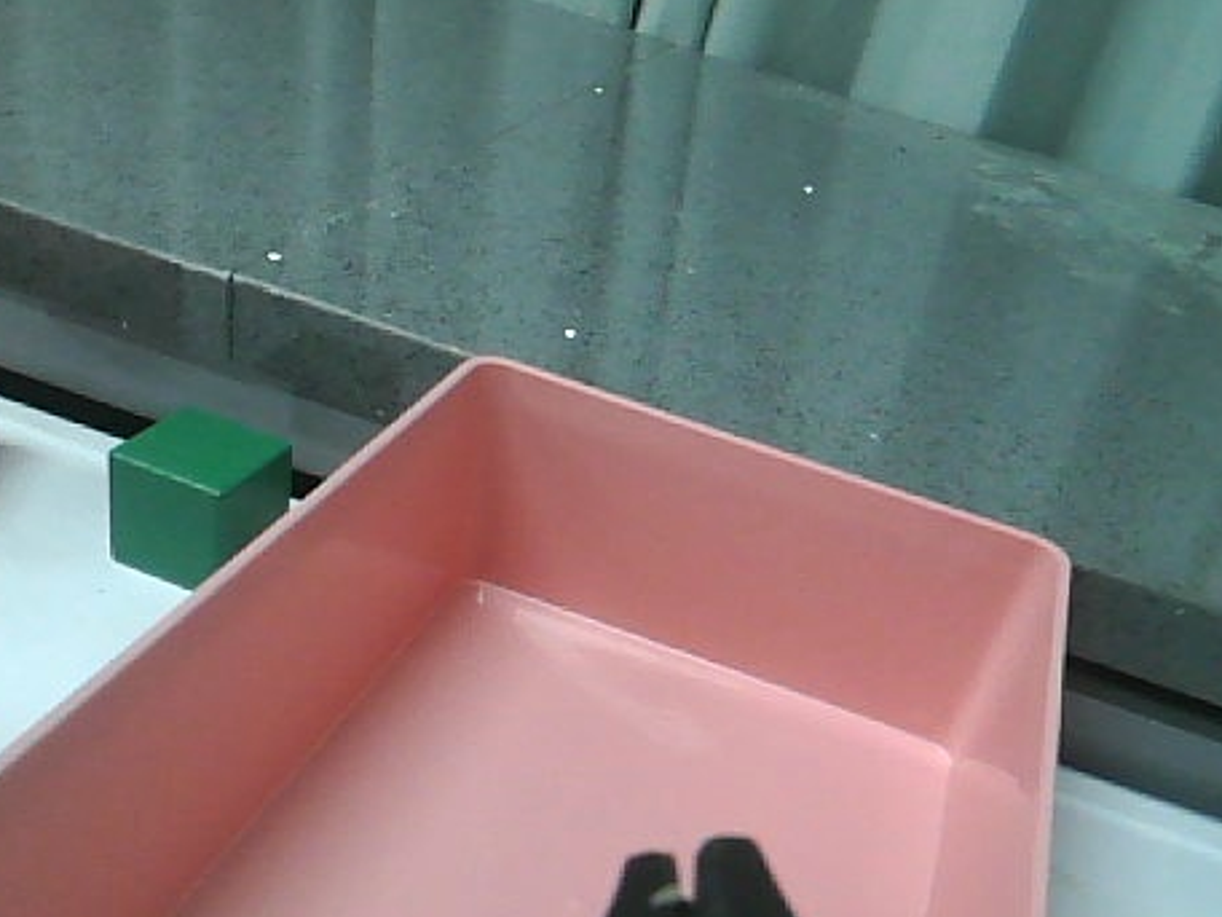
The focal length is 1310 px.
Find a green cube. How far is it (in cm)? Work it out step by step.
Position in the image: (199, 481)
Endpoints: (162, 578), (221, 417)
Size in the image = sqrt((221 - 162)**2 + (578 - 417)**2) = 171 px
Real size ~ 6.7 cm
Depth = focal length * real size / size in the image = 1310 * 6.7 / 171 = 51.3 cm
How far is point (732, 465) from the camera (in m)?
0.485
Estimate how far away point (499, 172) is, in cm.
71.1
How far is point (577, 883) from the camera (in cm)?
42.1
